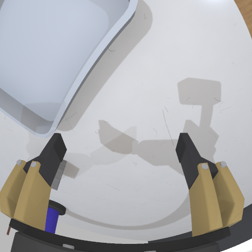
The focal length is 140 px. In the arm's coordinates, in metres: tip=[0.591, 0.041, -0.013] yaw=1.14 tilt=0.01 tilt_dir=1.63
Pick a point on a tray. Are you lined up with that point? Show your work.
Tray: pixel (40, 51)
Where the gripper would land: (121, 108)
Gap right in the image ~ -0.083 m
Gap up in the image ~ 0.075 m
Image right, in the arm's axes = (cos(yaw), sin(yaw)) = (cos(1.14), sin(1.14)) = (0.418, 0.909)
Image up, in the arm's axes = (-sin(yaw), cos(yaw)) = (-0.909, 0.418)
Move = gap right * image right + gap up * image up = -0.083 * (0.418, 0.909) + 0.075 * (-0.909, 0.418) = (-0.103, -0.044) m
New position = tip + move = (0.591, 0.041) + (-0.103, -0.044) = (0.488, -0.003) m
Length of the move = sqrt((-0.103)**2 + (-0.044)**2) = 0.112 m
Lined up (within 0.02 m)? 0.112 >= 0.02, so no
